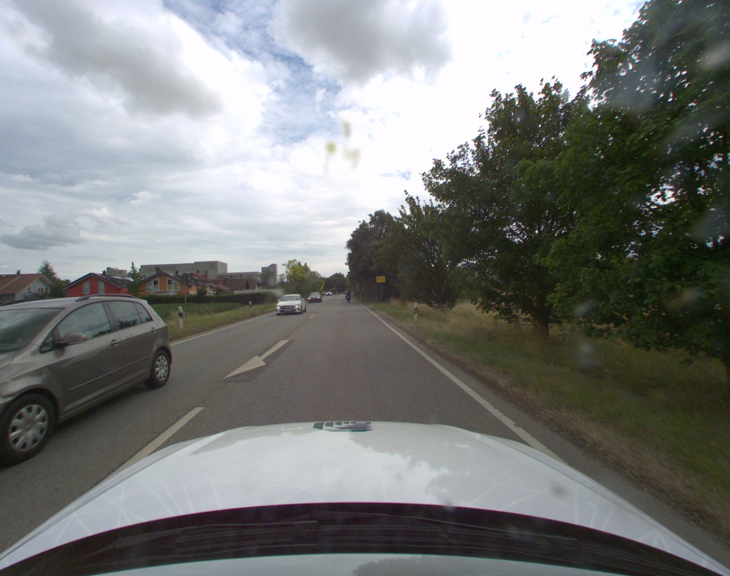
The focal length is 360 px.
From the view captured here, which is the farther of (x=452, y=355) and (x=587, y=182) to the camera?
(x=452, y=355)

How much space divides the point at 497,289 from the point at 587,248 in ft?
13.4

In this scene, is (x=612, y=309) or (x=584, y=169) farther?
(x=612, y=309)

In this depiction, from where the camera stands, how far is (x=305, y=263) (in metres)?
68.3

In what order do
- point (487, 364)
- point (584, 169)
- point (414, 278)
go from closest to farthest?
point (584, 169), point (487, 364), point (414, 278)

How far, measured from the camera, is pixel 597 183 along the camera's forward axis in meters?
5.29

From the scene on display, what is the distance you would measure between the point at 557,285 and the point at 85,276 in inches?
2831

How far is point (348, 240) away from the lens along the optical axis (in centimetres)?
4572

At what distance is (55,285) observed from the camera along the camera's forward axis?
6257 centimetres

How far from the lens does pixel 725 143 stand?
4.69 meters

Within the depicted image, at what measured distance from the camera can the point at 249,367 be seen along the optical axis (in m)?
6.94

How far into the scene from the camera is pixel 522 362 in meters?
6.53

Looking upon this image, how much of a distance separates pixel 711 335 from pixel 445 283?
16178 millimetres

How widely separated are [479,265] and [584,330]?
516 centimetres

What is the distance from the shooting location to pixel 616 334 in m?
4.88

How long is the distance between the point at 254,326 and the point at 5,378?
13.1 meters

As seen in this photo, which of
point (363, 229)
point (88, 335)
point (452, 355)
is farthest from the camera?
point (363, 229)

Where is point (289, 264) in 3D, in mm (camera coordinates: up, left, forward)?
(3858, 12821, 58922)

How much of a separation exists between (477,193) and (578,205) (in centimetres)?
306

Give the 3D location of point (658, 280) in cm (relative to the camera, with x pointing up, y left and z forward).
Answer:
(10, -360, 470)

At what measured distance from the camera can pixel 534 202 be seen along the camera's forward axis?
804cm

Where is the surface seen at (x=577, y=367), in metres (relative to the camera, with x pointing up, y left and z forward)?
(-1.33, -3.54, 6.29)

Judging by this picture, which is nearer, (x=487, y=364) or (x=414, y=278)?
(x=487, y=364)
